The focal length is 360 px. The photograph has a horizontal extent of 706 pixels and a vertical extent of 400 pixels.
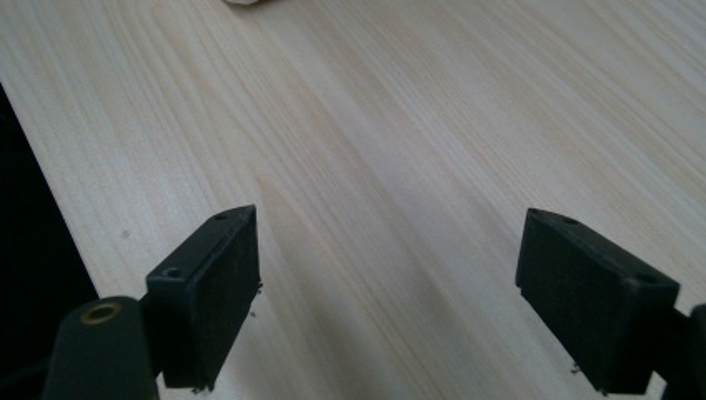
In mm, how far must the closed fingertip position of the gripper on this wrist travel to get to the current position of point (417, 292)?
37

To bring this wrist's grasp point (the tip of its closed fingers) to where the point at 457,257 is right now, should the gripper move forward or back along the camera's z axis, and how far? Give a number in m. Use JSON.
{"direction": "forward", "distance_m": 0.026}

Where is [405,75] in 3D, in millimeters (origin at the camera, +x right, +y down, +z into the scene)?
(24, -57, 165)

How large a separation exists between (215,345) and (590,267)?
77mm

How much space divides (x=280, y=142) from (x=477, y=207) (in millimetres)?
84

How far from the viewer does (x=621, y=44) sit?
0.178 m

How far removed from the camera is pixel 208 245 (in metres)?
0.074

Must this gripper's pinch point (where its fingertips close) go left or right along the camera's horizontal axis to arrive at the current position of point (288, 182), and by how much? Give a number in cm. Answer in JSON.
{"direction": "left", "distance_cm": 3.4}

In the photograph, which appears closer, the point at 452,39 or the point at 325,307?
the point at 325,307

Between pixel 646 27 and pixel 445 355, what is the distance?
192 mm

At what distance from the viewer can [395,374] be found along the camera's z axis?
0.123m

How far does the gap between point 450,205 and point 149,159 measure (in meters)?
0.122

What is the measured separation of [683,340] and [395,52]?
14.7 centimetres

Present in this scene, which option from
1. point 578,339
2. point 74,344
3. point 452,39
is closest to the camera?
point 74,344

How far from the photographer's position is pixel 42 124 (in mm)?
147

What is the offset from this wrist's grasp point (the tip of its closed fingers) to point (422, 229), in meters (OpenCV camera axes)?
(0.018, 0.005, 0.029)

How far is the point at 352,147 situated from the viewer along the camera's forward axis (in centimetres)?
15.2

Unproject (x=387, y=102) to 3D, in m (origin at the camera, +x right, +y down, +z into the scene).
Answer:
(0.015, -0.043, 0.160)

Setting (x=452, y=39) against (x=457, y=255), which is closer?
(x=457, y=255)

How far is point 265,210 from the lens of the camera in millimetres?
140

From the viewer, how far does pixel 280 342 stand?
0.409 ft

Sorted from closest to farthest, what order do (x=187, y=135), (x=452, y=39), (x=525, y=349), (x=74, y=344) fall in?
(x=74, y=344), (x=525, y=349), (x=187, y=135), (x=452, y=39)

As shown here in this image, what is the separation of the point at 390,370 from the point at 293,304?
4.0 centimetres

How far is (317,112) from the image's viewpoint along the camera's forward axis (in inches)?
6.15

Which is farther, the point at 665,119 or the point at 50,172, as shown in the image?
the point at 665,119

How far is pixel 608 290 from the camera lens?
2.68 inches

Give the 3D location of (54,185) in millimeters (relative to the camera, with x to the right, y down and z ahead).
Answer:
(-115, -5, 138)
